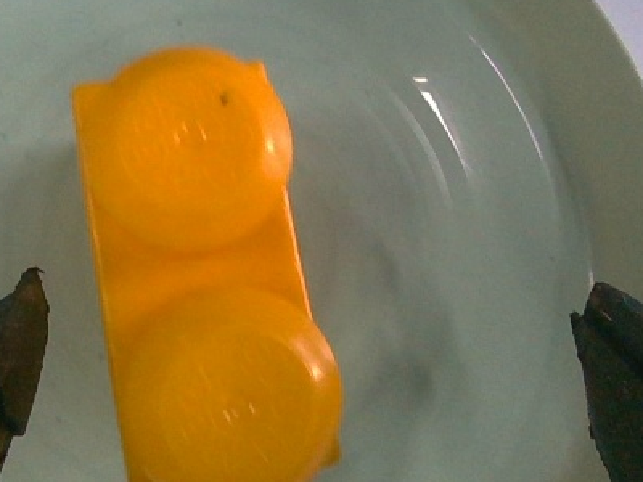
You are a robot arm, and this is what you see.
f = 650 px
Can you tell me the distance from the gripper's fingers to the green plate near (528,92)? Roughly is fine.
0.08 meters, roughly.

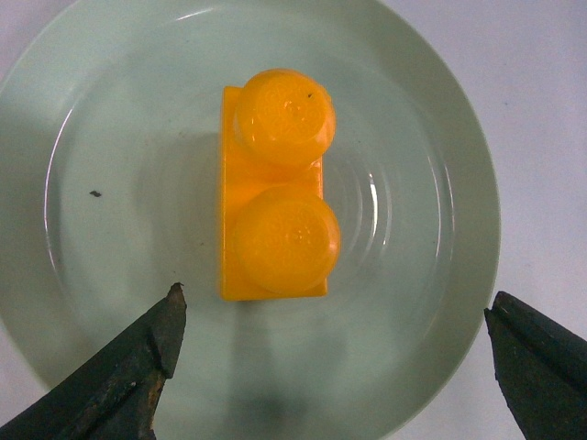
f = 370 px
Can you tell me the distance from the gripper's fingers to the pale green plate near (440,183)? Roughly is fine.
0.09 meters, roughly.

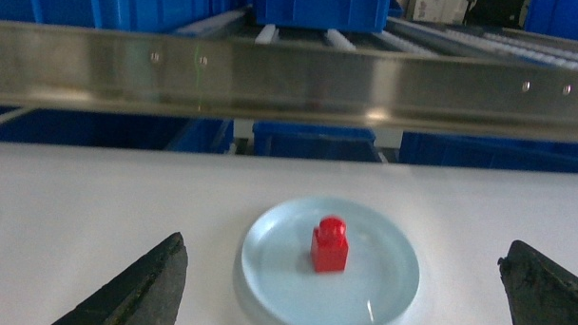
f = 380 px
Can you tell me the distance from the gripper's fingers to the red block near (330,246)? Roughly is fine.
0.28 meters, roughly.

